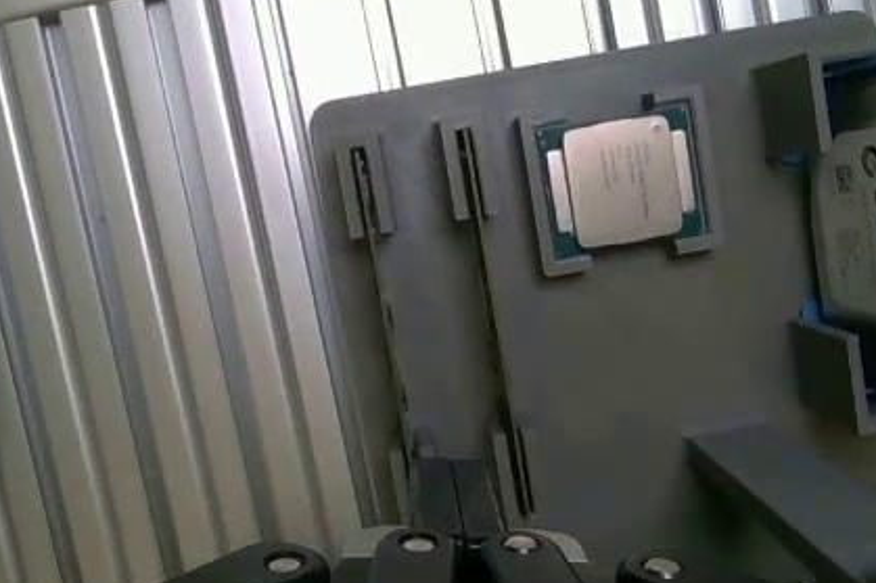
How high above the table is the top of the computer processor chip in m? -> Its top is 0.022 m up.
